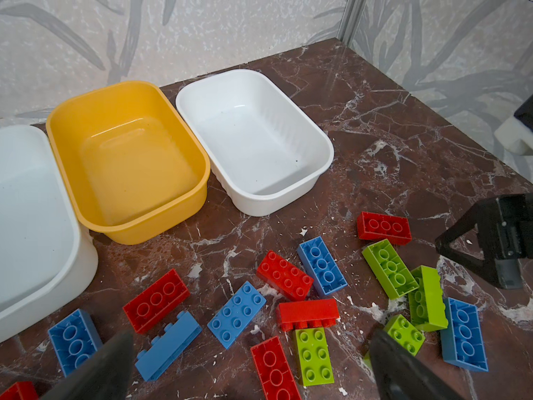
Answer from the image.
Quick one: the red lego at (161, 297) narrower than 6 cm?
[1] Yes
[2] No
1
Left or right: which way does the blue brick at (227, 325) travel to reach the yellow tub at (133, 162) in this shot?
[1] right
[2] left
2
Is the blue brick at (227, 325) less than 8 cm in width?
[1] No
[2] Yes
2
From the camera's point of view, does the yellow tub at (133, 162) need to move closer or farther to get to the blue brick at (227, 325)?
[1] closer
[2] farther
1
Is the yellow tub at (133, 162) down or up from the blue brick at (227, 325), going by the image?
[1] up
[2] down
1
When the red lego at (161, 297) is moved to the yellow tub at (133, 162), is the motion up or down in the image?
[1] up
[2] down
1
